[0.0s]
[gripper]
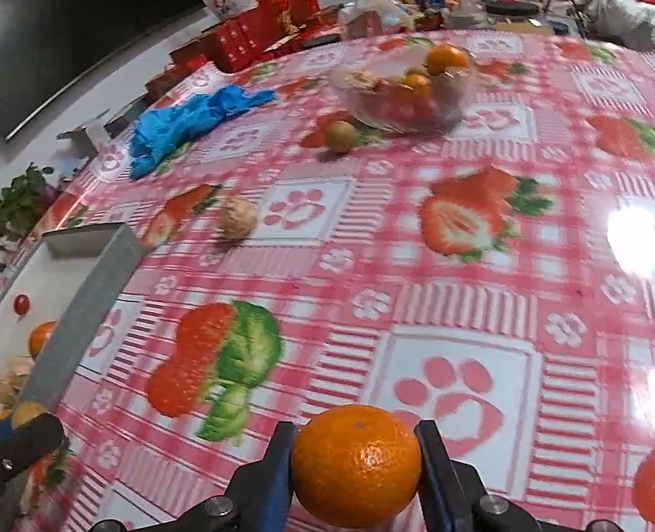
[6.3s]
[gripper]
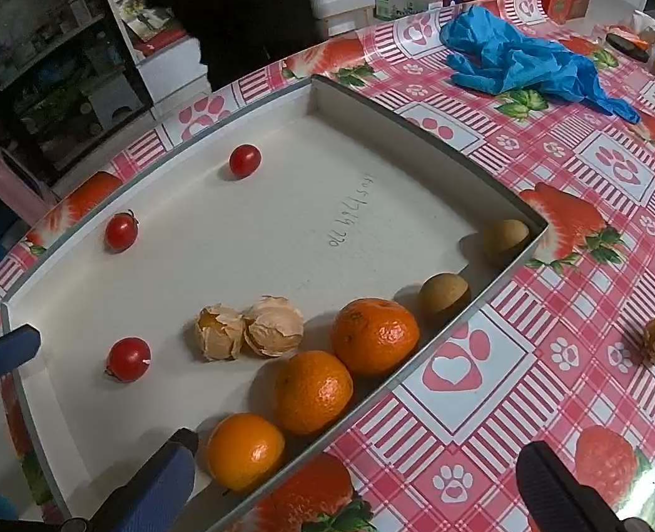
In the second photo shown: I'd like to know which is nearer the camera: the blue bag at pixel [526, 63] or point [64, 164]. the blue bag at pixel [526, 63]
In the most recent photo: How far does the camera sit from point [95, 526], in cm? ~5.9 centimetres
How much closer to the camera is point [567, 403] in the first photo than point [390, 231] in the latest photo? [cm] 10.1 centimetres
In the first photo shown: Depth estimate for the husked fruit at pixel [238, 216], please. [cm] ~25.2 centimetres
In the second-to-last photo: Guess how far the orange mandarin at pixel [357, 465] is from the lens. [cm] ~8.7 centimetres
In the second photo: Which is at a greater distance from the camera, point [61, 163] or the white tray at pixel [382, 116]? point [61, 163]
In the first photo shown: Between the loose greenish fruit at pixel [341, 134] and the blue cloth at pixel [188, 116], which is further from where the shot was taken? the blue cloth
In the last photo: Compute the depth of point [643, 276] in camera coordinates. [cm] ~19.8 centimetres
